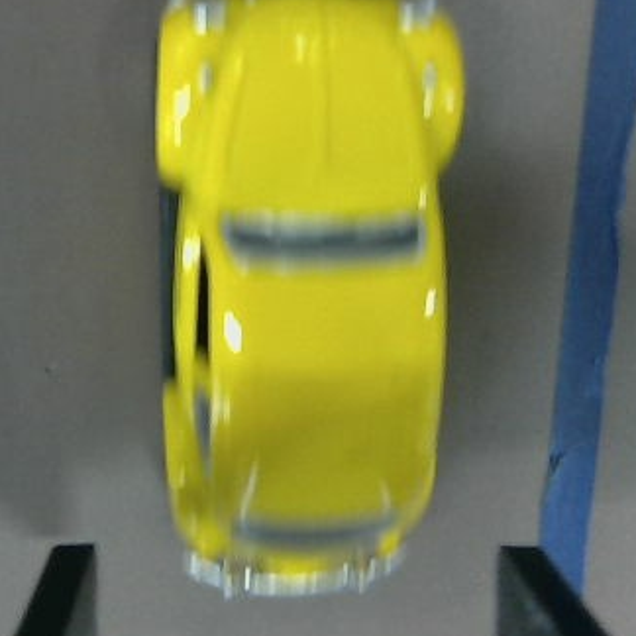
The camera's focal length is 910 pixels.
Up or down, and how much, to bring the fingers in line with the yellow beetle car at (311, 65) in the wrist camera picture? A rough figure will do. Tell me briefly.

About 9 centimeters up.

